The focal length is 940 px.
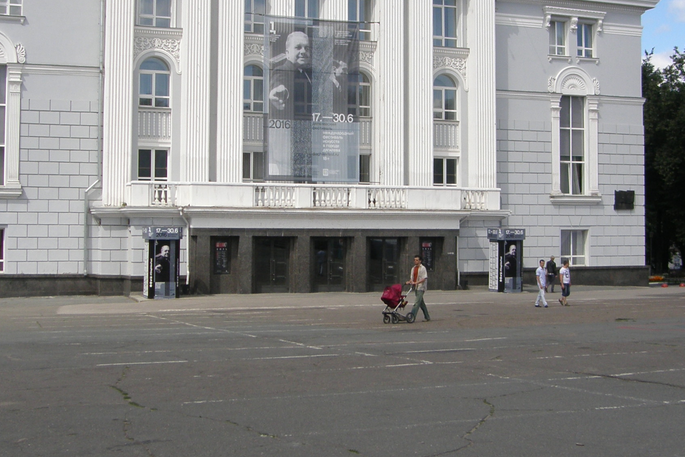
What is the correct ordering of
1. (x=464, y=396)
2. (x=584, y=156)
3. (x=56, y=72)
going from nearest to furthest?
(x=464, y=396) < (x=56, y=72) < (x=584, y=156)

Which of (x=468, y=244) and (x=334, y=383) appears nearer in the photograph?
(x=334, y=383)

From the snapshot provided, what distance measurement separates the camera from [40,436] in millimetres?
9536

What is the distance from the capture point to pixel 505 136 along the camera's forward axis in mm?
42621

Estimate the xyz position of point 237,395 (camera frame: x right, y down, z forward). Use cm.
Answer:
(-132, 209, 1201)

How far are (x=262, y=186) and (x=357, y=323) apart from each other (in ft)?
45.5

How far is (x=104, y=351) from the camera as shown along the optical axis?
17.0m

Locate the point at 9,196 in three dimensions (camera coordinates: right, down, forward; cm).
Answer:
(-1272, -123, 3635)

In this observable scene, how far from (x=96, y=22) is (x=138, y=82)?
2893mm

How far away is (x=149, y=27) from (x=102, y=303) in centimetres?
1169

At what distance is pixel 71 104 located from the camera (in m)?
37.1

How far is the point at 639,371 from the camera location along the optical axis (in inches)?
560

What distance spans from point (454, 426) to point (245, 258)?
26.7 m

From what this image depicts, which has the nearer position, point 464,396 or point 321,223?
point 464,396

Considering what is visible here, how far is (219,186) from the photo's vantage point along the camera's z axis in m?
36.0

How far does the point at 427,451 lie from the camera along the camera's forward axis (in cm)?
890

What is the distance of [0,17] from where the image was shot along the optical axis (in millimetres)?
36139

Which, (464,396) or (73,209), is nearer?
(464,396)

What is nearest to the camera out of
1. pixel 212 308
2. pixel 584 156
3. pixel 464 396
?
pixel 464 396

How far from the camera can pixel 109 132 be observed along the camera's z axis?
36191 mm

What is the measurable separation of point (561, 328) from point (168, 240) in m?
16.0

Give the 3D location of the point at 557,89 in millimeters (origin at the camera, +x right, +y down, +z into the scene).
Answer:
(9995, -6448, 43376)

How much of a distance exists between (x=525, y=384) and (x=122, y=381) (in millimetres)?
5519
